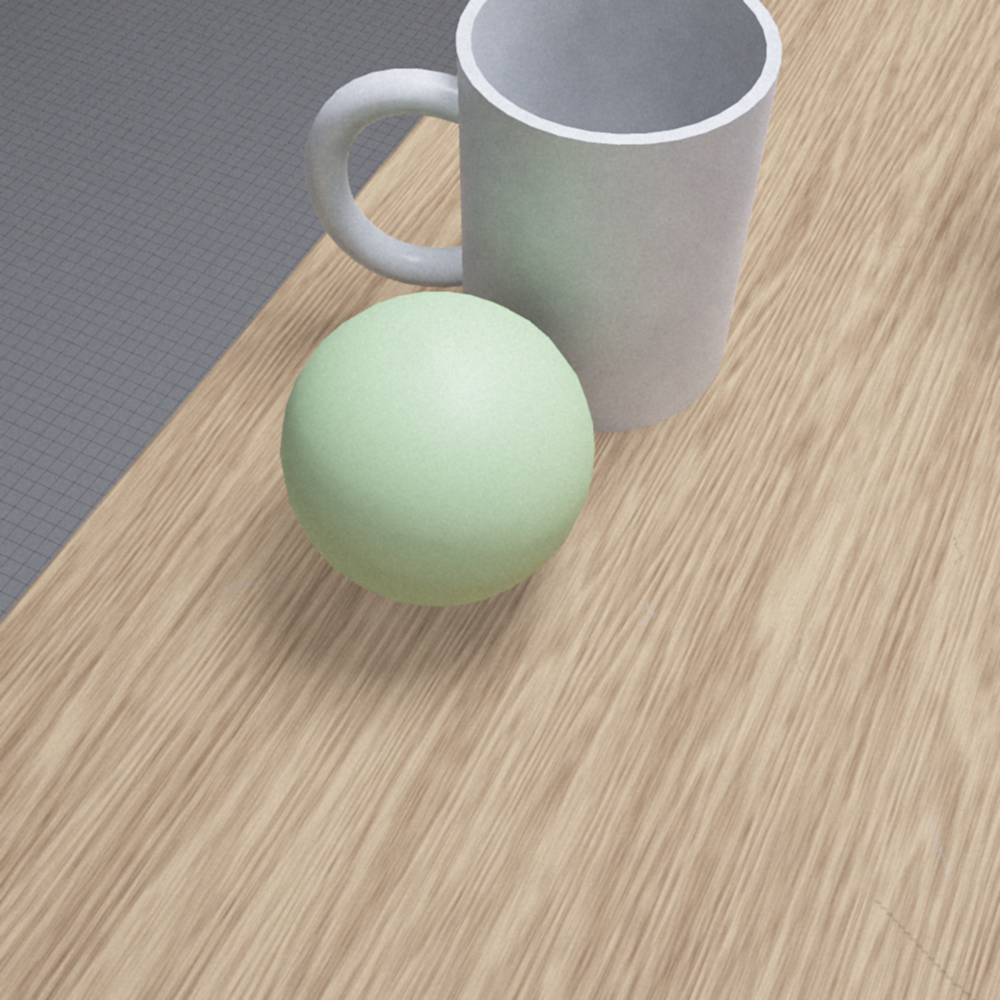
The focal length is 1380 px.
How far from the ball at (x=437, y=449) is the mug at (x=581, y=200)?
Answer: 6.3 cm
How far back from the lens is the mug at (x=581, y=200)?
Answer: 28.5 cm
Estimate the camera's range to the ball at (x=437, y=449).
Answer: 26.4 cm
camera to point (x=217, y=689) distance pls
Answer: 30.0 cm
Tell me if point (x=624, y=330) is nearer to the camera than 10 cm.
Answer: no
So how far away from us is point (x=323, y=660) in this picture?
Answer: 30.5 cm
